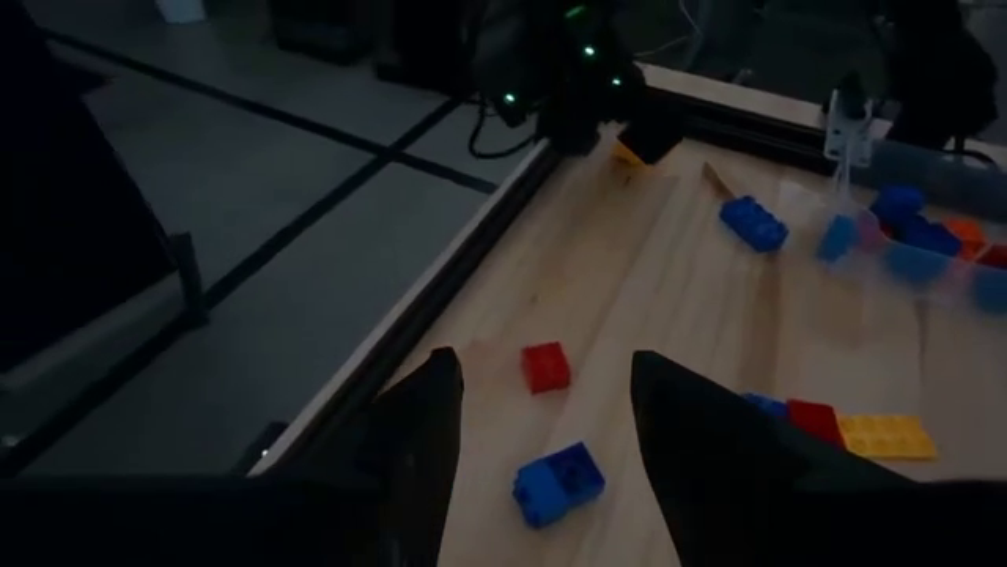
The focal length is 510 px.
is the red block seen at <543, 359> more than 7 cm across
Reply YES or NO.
NO.

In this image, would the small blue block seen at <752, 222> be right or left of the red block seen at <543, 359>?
Right.

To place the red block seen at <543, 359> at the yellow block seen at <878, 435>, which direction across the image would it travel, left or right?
Right.

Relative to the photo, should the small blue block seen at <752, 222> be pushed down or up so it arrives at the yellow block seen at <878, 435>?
Down.

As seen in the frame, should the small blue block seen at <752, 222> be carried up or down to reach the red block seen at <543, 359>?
Down.

